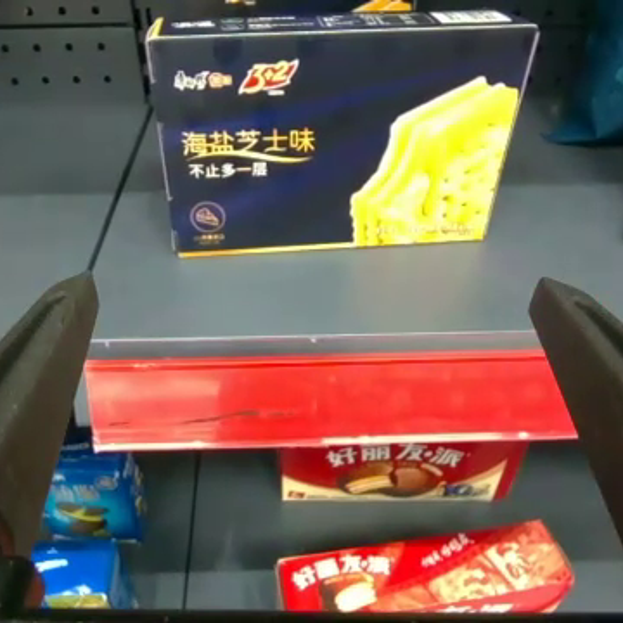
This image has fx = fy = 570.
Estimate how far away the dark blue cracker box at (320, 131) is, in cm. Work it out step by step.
Real size ≈ 15.6 cm
Opposite edges: (160, 139), (512, 123)
Size in the image = √((512 − 160)² + (139 − 123)²) = 352 px
Depth = focal length × real size ÷ size in the image = 570 × 15.6 ÷ 352 = 25.3 cm
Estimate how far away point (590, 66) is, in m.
0.370
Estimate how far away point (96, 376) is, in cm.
23.3
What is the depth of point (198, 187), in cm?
25.9
